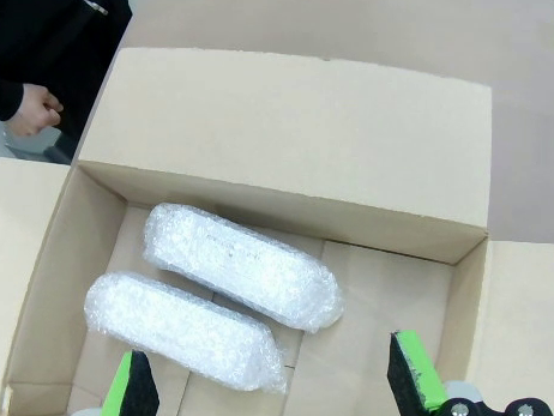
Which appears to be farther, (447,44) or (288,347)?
(447,44)

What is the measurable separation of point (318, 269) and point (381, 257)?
0.319 feet

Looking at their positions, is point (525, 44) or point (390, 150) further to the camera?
point (525, 44)

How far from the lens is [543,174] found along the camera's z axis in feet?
1.319

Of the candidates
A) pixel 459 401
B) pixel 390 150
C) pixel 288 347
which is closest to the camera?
pixel 459 401

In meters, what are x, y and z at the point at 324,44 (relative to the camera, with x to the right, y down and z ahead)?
(0.058, -0.193, 0.489)

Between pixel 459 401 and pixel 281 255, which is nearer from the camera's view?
pixel 459 401

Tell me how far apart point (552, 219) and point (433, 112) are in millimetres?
195

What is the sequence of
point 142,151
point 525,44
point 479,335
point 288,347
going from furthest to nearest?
1. point 525,44
2. point 288,347
3. point 142,151
4. point 479,335

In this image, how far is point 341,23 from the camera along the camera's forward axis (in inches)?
19.54

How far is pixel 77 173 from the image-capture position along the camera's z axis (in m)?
0.362

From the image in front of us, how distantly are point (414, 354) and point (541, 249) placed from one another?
210 mm

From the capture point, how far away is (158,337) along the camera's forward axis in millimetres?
320

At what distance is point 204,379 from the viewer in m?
0.377

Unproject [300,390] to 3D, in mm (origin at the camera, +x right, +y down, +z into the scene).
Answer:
(23, 161, 362)

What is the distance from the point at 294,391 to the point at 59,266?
0.241 m

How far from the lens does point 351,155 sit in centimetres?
31.7

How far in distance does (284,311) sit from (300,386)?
9.7cm

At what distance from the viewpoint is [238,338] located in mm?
313

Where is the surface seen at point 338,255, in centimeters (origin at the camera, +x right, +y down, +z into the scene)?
(5.7, 4.4, 39.7)

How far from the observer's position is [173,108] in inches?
13.91

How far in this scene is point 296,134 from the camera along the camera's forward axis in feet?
1.080

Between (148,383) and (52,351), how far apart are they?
0.990 ft
